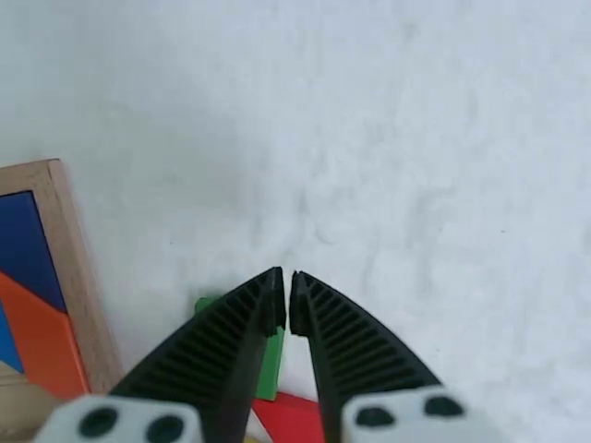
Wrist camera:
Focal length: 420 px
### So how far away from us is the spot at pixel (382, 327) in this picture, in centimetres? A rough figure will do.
The camera is 10 cm from the spot at pixel (382, 327).

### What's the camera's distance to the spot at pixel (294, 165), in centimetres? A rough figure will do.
It's 16 cm away.

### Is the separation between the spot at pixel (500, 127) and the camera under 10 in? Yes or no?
yes

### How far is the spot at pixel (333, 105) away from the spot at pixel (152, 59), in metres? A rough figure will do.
Approximately 0.07 m.

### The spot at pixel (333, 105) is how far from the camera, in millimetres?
I'd estimate 151 mm.

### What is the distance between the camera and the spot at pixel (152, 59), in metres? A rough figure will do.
I'd estimate 0.15 m.

